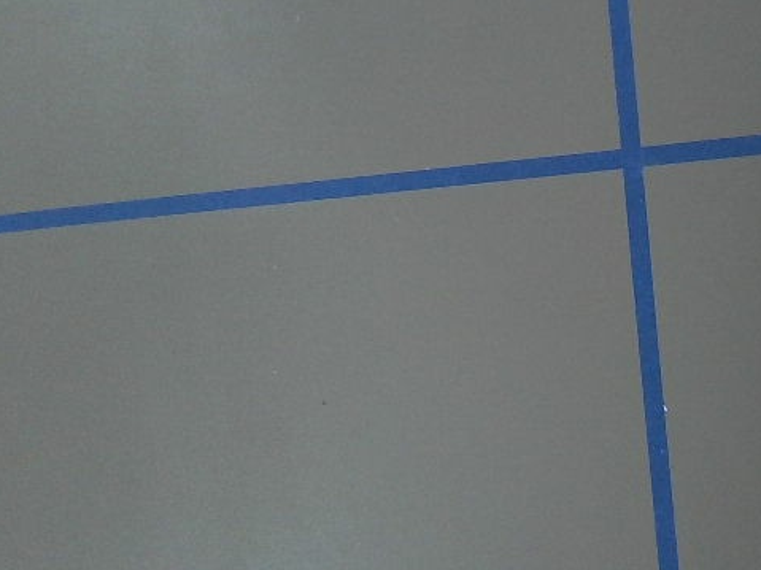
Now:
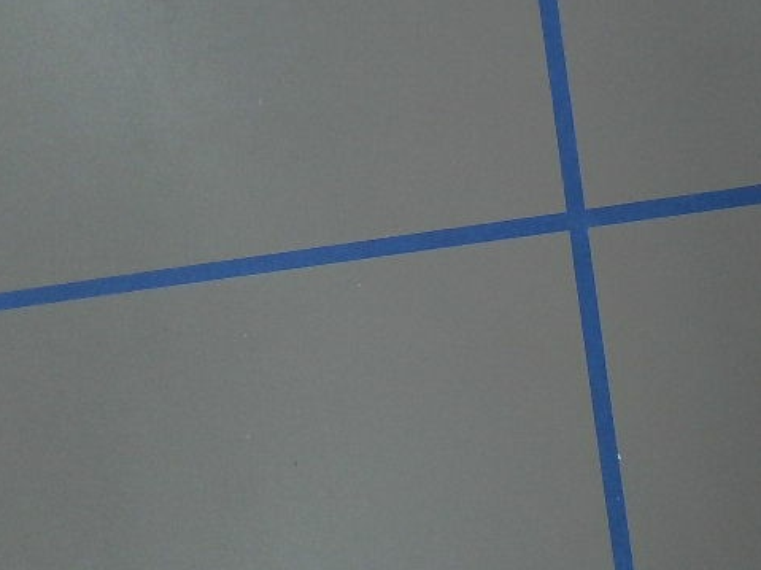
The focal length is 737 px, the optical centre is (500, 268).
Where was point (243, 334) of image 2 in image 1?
[272, 266]
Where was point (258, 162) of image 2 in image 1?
[293, 84]
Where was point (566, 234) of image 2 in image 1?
[619, 172]
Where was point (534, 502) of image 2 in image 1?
[573, 452]
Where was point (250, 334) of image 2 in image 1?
[279, 266]
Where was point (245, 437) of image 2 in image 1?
[271, 374]
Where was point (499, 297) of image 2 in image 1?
[545, 237]
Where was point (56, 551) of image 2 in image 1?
[68, 487]
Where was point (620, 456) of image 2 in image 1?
[666, 408]
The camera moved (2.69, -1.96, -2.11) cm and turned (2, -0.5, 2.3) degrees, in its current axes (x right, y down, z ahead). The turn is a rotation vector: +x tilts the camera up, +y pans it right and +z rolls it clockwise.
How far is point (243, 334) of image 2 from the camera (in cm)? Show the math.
In image 1: (272, 266)
Lens distortion: small
With the camera's turn undone = (272, 266) rotated by (-2, 0.5, -2.3) degrees = (279, 301)
Shift in x = 279 - 243 = 36 px
Pixels from centre = 279 - 500 = -221 px
Depth = (focal length * move right - pixels from centre * move ahead) / shift = (737 * 2.69 - (-221) * (-2.11)) / 36 = (1982.53 - 466.31) / 36 = 1516.22 / 36 = 42.1 cm
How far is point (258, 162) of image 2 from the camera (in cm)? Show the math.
In image 1: (293, 84)
Lens distortion: small
With the camera's turn undone = (293, 84) rotated by (-2, 0.5, -2.3) degrees = (295, 120)
Shift in y = 120 - 162 = -42 px
Pixels from centre = 120 - 268 = -148 px
Depth = (focal length * move down - pixels from centre * move ahead) / shift = (737 * (-1.96) - (-148) * (-2.11)) / (-42) = (-1444.52 - 312.28) / (-42) = -1756.8 / (-42) = 41.8 cm
